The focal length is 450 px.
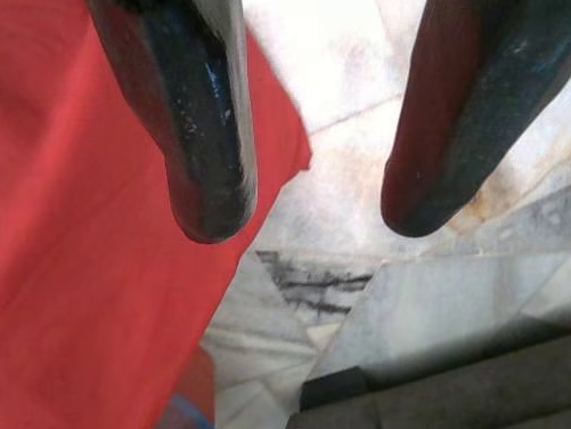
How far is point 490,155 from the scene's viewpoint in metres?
0.07

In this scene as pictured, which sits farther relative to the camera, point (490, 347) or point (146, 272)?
point (490, 347)

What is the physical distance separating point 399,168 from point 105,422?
0.31 metres

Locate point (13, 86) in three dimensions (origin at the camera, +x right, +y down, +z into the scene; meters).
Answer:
(-0.176, -0.083, 0.287)

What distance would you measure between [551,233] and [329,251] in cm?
36.6

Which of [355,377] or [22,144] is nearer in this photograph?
[22,144]

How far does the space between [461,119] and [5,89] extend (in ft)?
1.01

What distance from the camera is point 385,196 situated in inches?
3.97

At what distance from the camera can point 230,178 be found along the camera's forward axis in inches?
2.92

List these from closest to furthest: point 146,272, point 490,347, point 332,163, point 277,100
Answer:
point 146,272 < point 277,100 < point 332,163 < point 490,347

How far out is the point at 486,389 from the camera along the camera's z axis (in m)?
0.73

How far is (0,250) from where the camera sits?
0.812ft

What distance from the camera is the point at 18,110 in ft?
0.92

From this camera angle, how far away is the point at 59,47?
322 millimetres

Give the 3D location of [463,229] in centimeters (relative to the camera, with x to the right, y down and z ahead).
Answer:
(29.0, 2.6, 73.1)

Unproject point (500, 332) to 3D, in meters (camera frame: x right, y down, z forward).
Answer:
(0.410, 0.225, 0.849)

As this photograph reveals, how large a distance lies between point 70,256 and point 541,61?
294 millimetres

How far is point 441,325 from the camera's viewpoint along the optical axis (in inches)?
33.00

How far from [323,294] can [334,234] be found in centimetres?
12.9

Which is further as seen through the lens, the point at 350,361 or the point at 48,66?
the point at 350,361

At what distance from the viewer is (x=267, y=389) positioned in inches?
36.38

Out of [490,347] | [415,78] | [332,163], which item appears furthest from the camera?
[490,347]

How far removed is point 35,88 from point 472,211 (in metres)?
0.63
